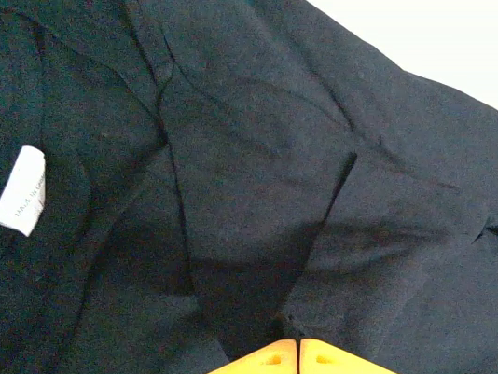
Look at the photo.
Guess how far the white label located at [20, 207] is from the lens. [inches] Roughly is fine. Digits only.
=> 6
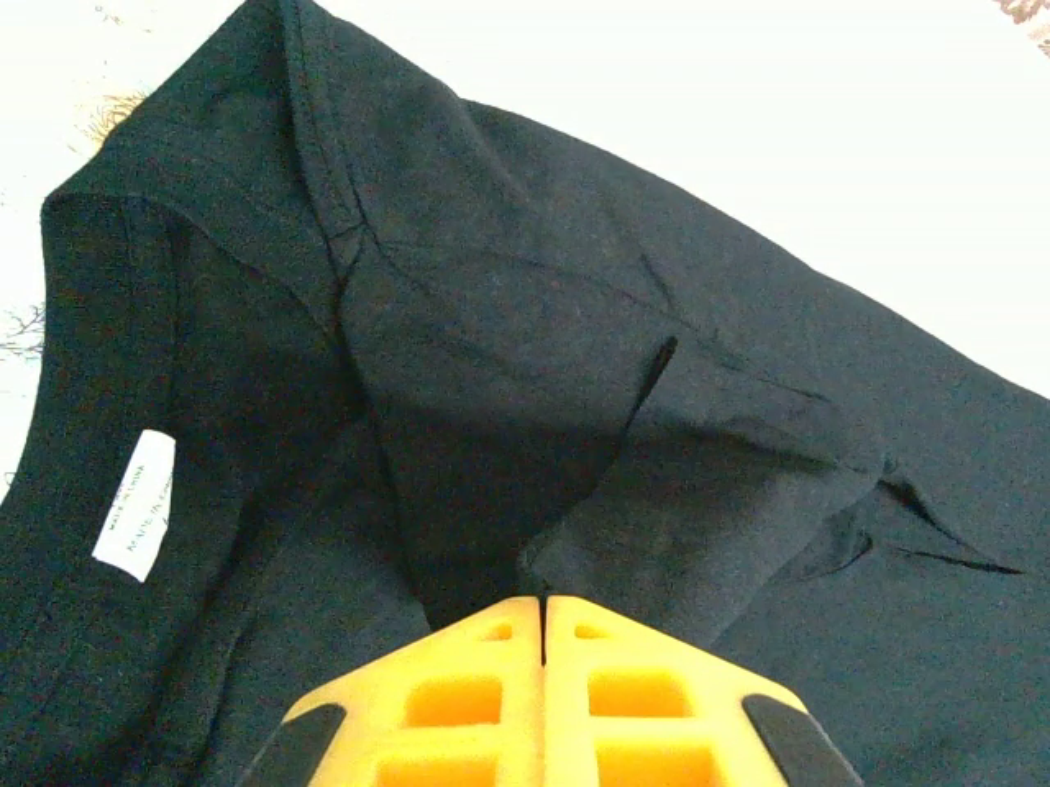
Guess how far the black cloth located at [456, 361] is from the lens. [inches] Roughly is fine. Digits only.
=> 8
